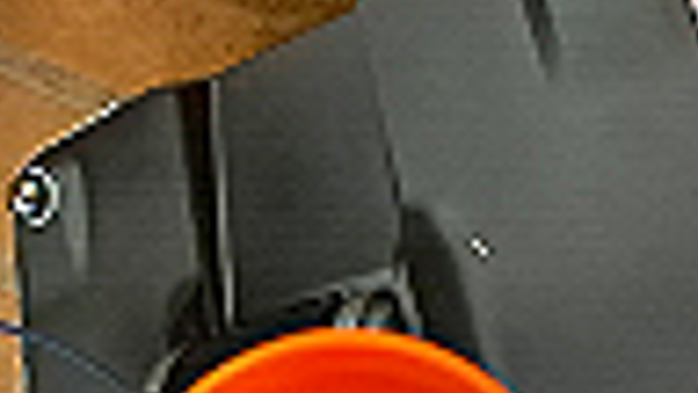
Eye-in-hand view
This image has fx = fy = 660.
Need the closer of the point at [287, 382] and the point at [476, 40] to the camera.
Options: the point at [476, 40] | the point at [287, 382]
the point at [287, 382]
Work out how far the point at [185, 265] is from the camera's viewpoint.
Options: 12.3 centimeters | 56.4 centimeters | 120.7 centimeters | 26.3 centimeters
56.4 centimeters
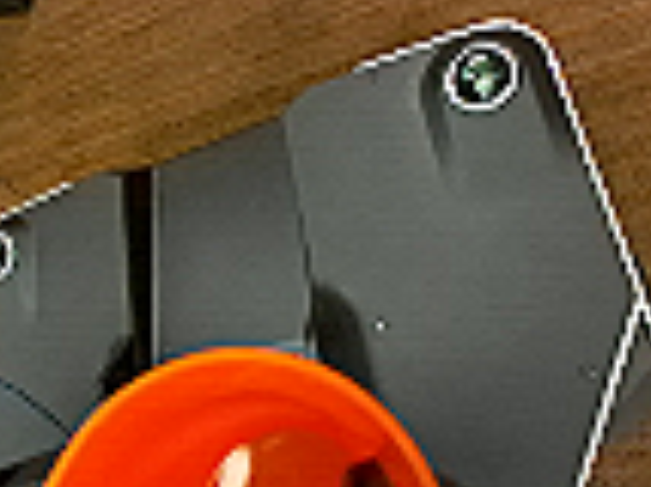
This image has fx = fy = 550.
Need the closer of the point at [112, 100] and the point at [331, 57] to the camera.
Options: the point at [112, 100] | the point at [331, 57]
the point at [331, 57]
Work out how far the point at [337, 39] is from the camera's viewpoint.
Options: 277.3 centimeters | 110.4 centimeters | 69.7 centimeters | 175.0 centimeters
69.7 centimeters
